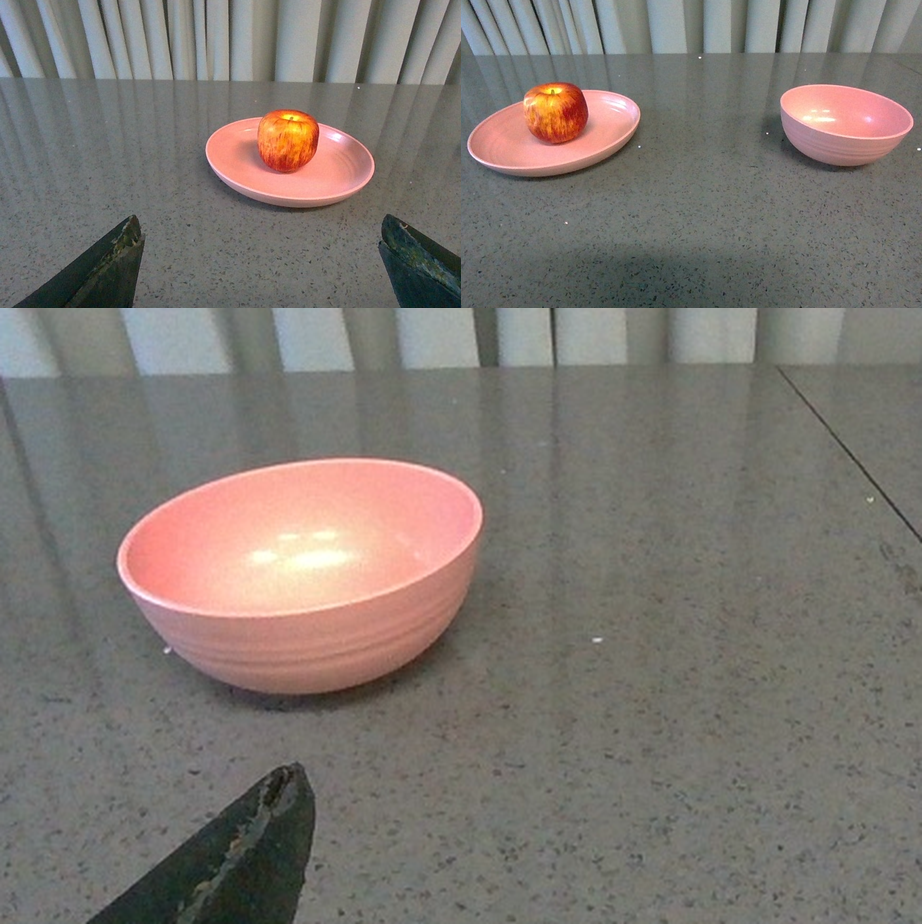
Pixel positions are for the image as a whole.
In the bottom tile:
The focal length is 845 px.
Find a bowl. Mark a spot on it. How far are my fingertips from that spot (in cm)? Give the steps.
Where the fingertips would meet: at (625, 783), depth ≈ 10.0 cm
Bowl: at (301, 574), depth ≈ 38.8 cm
Forward = object depth - fingertip depth = 38.8 - 10.0 = 28.8 cm
Right of the fingertips ≈ -12.7 cm
Down from the fingertips ≈ -3.2 cm
Straight-line distance = √(forward² + right² + down²) = √(28.8² + (-12.7)² + (-3.2)²) = 31.6 cm
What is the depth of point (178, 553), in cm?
34.6
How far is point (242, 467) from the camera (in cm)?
53.3
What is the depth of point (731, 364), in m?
0.718
